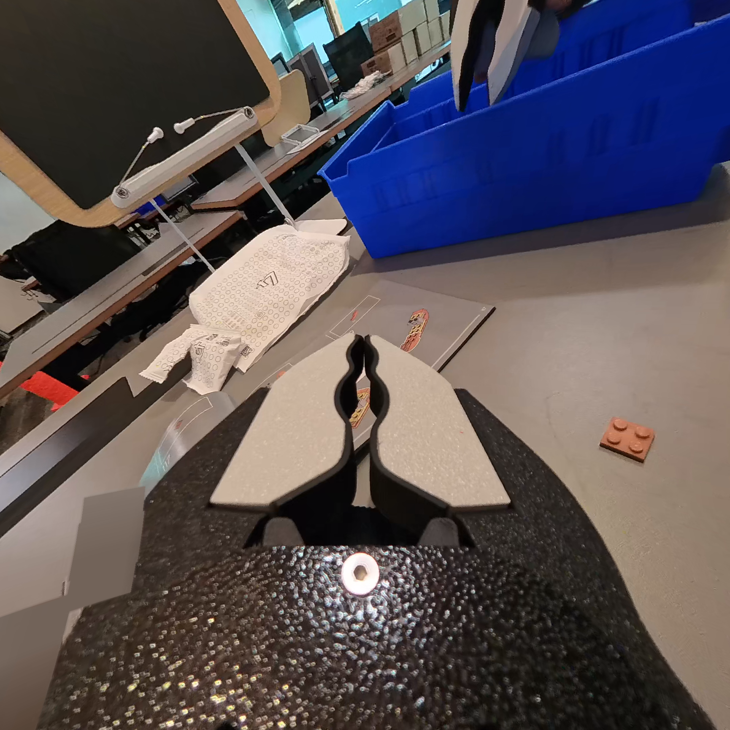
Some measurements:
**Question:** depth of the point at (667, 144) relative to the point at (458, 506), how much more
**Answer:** approx. 13.3 cm

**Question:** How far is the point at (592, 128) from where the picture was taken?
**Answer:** approx. 19.9 cm

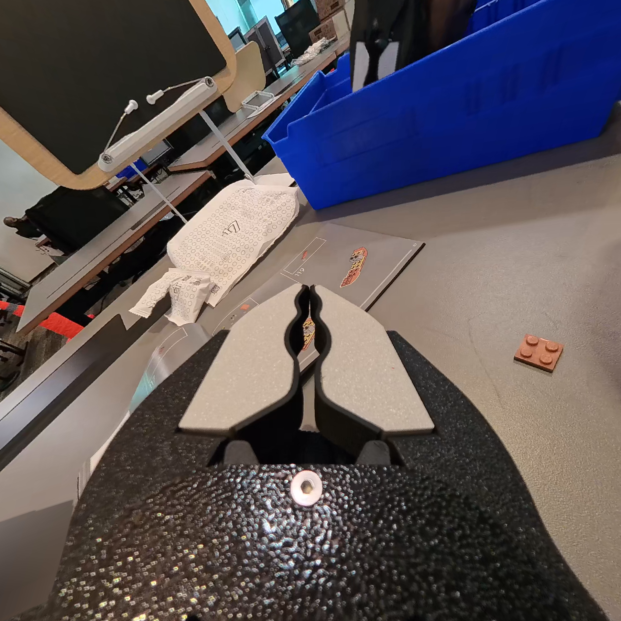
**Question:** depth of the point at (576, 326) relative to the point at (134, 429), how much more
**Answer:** approx. 7.6 cm

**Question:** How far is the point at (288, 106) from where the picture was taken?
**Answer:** approx. 31.8 cm

